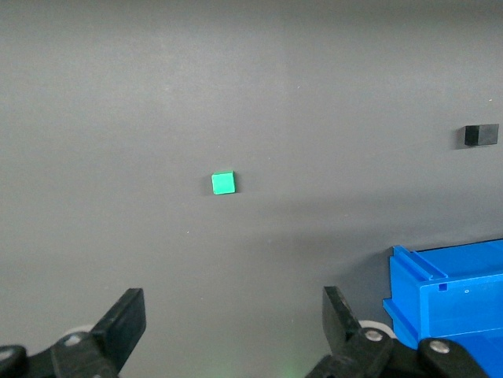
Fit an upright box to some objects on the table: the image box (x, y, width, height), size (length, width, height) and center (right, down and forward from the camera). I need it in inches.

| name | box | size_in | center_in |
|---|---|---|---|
| green cube | [211, 171, 25, 24] | [1.6, 1.6, 0.8] | [-2.0, -0.5, 22.2] |

